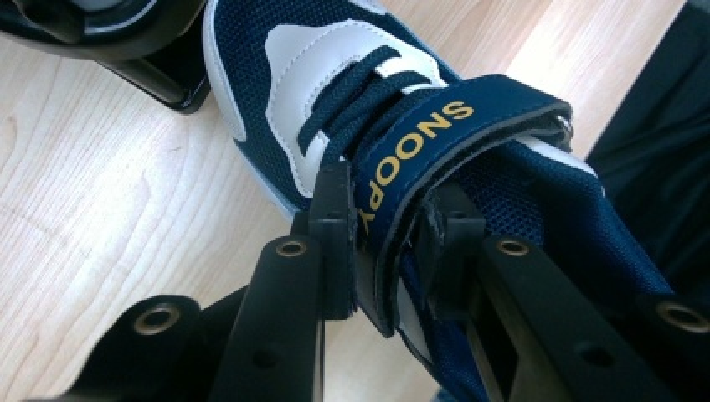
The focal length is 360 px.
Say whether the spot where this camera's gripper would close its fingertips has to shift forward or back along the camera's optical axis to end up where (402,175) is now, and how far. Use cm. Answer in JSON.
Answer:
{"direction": "back", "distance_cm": 1.7}

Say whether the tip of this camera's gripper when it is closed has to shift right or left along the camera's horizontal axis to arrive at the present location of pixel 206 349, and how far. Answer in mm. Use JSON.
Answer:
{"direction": "left", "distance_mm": 36}

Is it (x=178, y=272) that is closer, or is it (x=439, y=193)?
(x=439, y=193)

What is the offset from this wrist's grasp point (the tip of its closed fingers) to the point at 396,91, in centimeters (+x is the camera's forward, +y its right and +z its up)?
(2.5, 0.6, 4.3)

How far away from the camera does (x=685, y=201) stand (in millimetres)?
311

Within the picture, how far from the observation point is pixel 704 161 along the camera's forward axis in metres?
0.319

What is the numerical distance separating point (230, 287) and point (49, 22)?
178 mm

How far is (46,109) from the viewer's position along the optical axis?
9.88 inches

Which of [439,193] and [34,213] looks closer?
[439,193]

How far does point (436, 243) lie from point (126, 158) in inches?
9.81

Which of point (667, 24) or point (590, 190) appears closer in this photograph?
point (590, 190)

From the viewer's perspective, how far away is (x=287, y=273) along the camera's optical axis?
0.071 metres

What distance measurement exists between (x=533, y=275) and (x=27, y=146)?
323 millimetres

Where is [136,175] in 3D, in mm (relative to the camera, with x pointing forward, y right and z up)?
(254, -153, 18)

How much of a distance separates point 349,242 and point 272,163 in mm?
93

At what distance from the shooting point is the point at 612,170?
33.4cm

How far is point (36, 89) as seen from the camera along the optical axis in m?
0.250

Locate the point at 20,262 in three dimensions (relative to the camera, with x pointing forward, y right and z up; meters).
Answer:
(0.253, -0.234, -0.043)

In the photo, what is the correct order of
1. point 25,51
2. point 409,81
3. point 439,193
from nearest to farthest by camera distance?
point 439,193 → point 409,81 → point 25,51

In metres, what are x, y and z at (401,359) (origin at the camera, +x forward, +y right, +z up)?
(0.260, 0.033, -0.113)

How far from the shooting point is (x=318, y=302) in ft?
0.214

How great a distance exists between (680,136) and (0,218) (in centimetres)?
55.7

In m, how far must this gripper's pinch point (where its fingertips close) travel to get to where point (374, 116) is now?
0.042

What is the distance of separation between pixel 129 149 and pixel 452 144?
24.6cm

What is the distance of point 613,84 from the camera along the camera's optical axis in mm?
262

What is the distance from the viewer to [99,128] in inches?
9.93

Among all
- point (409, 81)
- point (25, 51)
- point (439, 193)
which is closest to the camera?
point (439, 193)
